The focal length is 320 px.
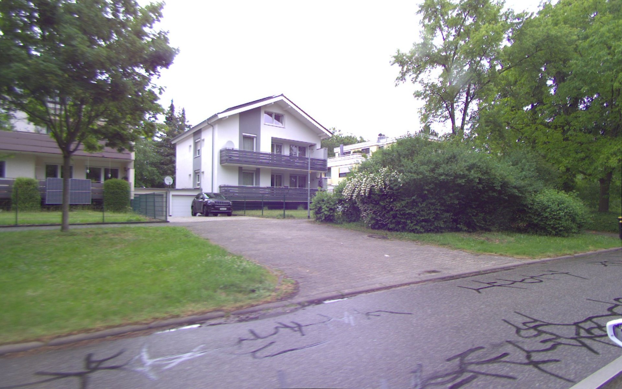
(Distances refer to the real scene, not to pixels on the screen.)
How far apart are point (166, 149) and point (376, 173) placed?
4248 centimetres

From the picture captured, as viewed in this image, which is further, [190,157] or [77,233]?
[190,157]

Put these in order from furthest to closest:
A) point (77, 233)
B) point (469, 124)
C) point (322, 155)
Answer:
point (322, 155)
point (469, 124)
point (77, 233)

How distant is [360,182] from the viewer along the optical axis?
12644 mm

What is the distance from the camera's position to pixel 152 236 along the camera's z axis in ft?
32.2

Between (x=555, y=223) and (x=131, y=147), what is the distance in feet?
55.7

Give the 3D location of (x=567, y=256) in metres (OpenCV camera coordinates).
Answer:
(7.47, 1.69, 9.37)

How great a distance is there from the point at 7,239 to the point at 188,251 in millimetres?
4581

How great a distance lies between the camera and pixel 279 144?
30.9m

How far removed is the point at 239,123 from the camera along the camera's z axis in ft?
87.5

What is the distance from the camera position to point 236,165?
26.5m

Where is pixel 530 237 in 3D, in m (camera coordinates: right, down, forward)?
(7.88, 1.42, 11.60)

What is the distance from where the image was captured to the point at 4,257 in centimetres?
661

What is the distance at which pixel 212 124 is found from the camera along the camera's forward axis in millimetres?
25894

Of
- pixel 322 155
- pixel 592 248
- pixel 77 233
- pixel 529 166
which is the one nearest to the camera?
pixel 77 233

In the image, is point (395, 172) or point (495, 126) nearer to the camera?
point (395, 172)

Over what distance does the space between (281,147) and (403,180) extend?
64.4ft

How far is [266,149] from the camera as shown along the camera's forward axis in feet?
87.9

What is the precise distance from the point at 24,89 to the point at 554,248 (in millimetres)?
16219

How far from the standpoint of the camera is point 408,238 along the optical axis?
11.5 meters

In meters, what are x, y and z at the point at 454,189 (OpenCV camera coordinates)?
(5.46, -0.29, 12.32)

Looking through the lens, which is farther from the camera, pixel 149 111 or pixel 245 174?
pixel 245 174

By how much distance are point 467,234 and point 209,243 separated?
344 inches
